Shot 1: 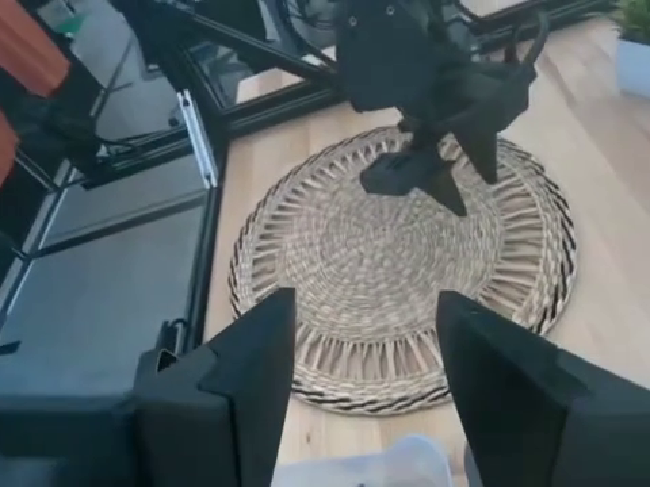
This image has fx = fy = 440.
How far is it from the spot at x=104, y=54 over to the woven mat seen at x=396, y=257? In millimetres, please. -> 4279 millimetres.
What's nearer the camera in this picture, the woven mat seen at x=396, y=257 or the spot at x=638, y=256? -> The spot at x=638, y=256.
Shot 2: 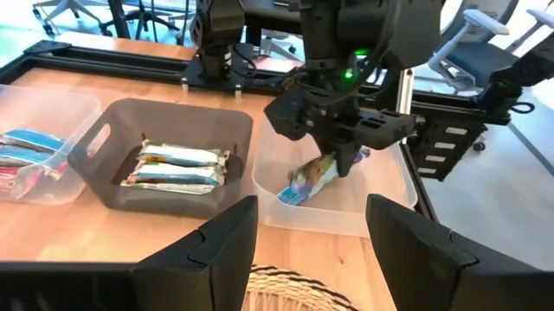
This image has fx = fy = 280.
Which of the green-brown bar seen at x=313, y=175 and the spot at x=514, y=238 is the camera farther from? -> The spot at x=514, y=238.
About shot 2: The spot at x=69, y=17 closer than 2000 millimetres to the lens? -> No.
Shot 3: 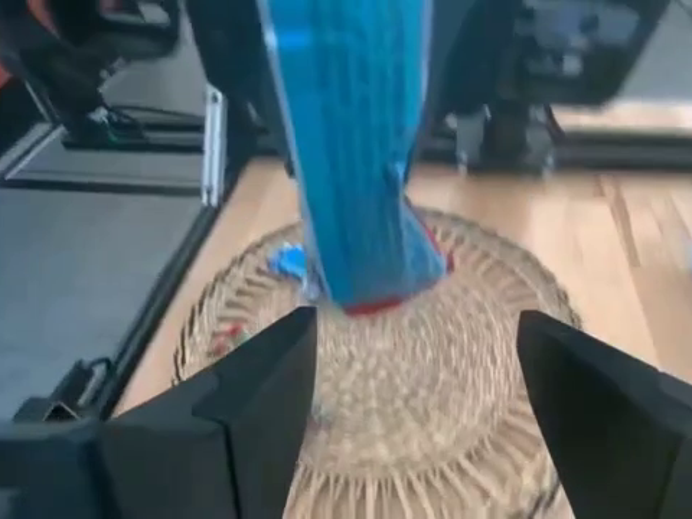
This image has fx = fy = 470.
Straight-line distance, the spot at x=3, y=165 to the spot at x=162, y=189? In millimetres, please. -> 861 millimetres.
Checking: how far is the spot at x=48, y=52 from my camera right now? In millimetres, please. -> 613 millimetres.
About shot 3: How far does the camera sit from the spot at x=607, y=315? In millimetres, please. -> 438 millimetres.
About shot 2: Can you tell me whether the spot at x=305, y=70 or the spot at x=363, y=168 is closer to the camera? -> The spot at x=305, y=70.
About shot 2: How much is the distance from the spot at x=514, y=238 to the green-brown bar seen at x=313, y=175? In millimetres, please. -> 1527 millimetres.
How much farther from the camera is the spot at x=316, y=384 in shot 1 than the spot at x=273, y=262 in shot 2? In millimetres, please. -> 82 millimetres.
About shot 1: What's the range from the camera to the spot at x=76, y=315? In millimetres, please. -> 1837 millimetres.
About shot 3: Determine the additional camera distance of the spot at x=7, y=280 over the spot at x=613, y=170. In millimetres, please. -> 1094 millimetres.
